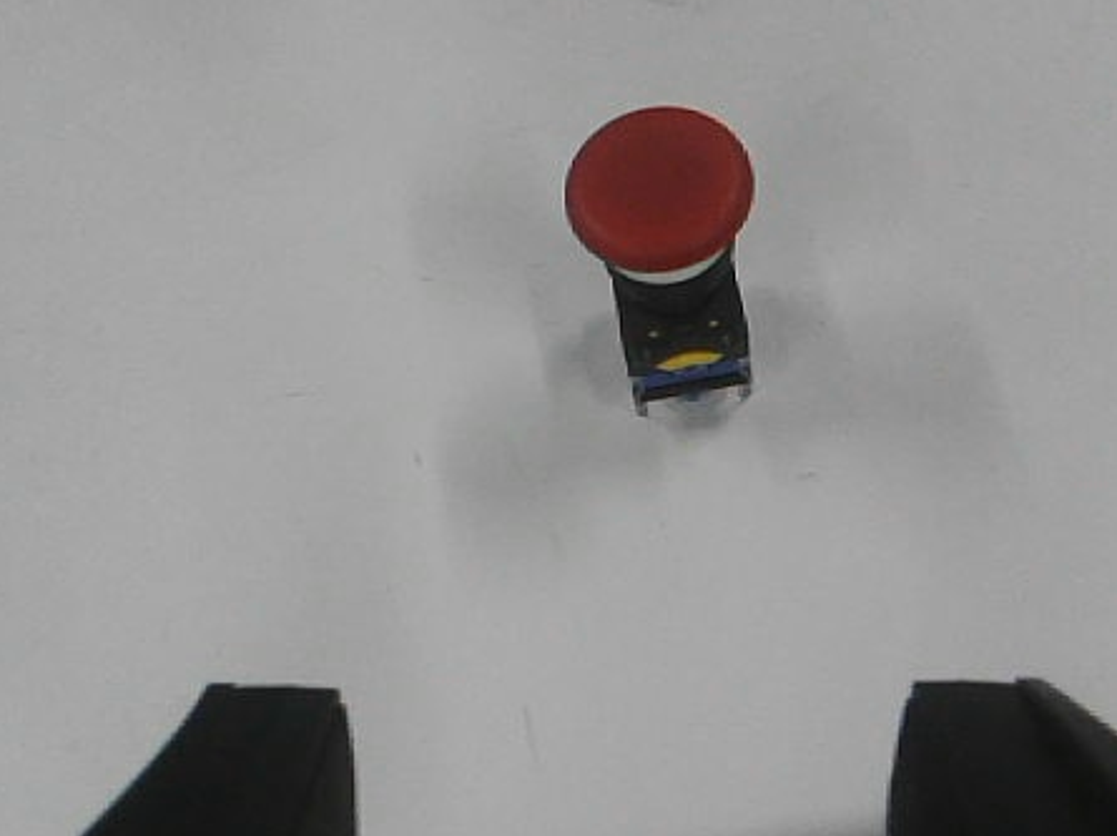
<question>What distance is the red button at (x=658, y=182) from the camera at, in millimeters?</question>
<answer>Roughly 251 mm.</answer>
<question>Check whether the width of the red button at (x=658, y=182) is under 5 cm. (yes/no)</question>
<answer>Yes.</answer>
